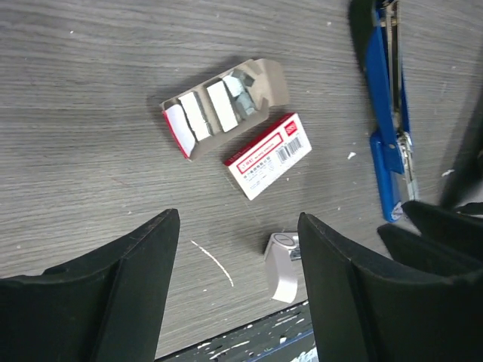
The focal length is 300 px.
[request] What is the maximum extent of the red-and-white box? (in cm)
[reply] 6.8
